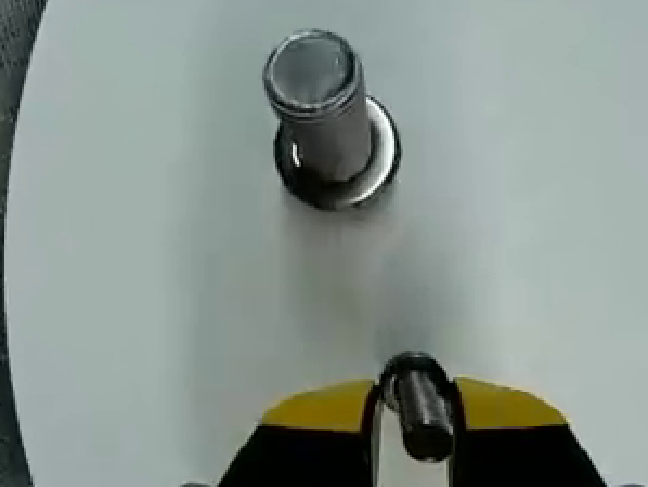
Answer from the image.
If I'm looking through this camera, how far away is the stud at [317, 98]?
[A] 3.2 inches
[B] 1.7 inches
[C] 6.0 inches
A
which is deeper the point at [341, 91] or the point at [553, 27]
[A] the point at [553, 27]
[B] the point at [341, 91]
A
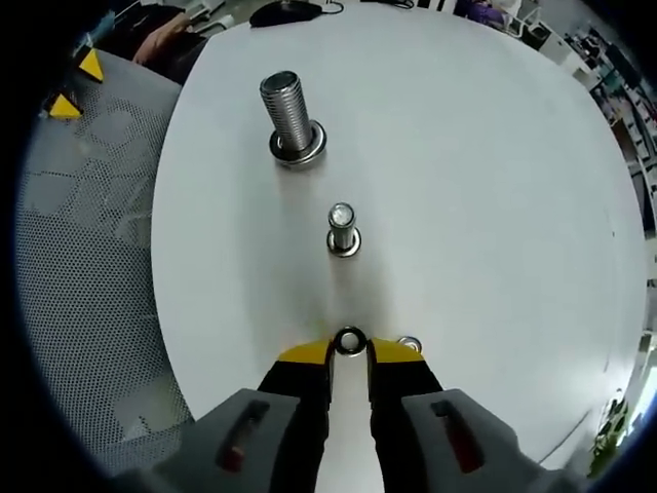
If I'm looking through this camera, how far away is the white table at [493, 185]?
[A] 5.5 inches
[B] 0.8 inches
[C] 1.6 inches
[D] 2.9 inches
A
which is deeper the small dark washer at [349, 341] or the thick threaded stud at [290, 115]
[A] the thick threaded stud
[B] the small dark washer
B
